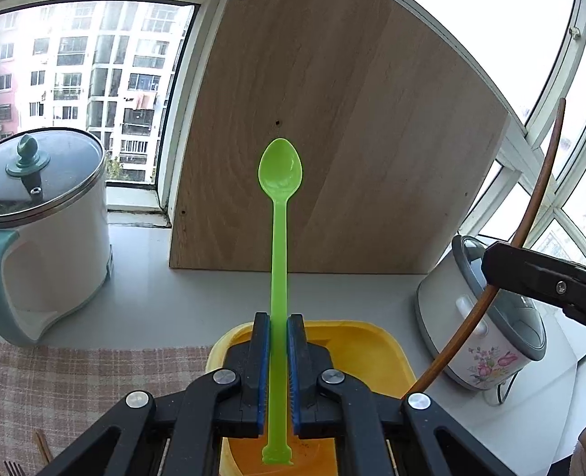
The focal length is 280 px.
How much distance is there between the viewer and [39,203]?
14.3 cm

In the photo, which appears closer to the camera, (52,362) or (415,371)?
(52,362)

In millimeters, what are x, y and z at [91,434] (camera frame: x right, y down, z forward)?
(-49, 49, 43)

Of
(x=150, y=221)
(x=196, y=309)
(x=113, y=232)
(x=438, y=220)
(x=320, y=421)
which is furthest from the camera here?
(x=438, y=220)

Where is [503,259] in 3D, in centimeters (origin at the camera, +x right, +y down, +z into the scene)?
(9.0, 0.8, 9.4)

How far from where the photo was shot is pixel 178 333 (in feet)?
0.909

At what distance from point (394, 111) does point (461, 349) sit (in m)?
0.347

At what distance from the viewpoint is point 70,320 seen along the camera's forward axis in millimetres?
222

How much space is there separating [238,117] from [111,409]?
270 millimetres

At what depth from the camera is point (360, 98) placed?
0.295 m

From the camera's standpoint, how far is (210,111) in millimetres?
249

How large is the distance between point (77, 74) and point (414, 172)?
505 millimetres

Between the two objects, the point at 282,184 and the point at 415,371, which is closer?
the point at 282,184

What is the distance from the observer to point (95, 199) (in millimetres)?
205

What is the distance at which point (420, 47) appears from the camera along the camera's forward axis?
27.4cm

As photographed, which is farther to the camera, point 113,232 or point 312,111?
point 113,232

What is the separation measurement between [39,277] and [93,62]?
0.908ft

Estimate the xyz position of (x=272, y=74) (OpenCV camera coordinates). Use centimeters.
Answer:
(-1.9, -16.6, 24.8)

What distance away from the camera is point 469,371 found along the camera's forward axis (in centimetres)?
32.9

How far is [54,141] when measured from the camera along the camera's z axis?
7.86 inches

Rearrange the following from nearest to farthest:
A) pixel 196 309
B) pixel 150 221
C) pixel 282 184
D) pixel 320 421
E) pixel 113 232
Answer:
pixel 320 421 < pixel 282 184 < pixel 196 309 < pixel 113 232 < pixel 150 221

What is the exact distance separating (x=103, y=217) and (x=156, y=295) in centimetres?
11.3

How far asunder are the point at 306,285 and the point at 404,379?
250 millimetres
